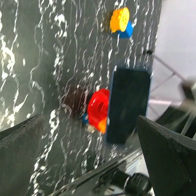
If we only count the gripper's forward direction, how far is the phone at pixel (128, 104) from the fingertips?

8.7 cm

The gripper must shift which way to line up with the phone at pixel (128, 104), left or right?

right

